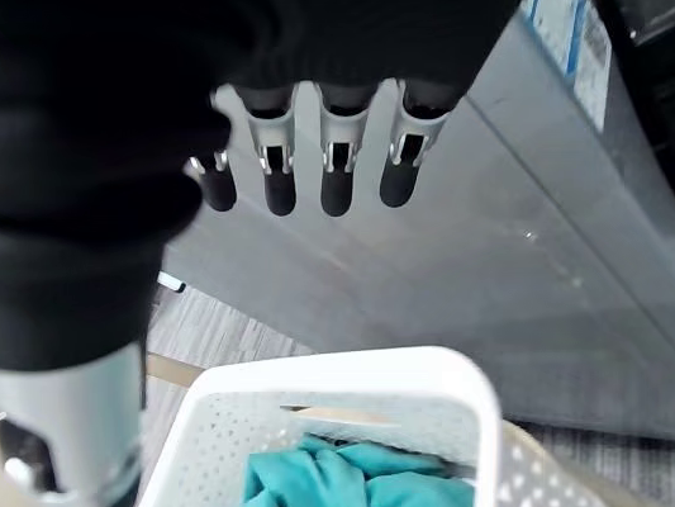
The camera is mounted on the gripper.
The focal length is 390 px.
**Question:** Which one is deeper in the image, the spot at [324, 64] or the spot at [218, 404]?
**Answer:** The spot at [218, 404].

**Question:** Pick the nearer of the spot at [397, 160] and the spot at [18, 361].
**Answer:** The spot at [18, 361].

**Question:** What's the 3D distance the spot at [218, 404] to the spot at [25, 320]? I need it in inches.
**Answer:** 12.8 in.

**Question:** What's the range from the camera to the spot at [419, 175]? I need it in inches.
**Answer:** 10.7 in.

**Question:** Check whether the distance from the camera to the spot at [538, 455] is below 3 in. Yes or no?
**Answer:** No.

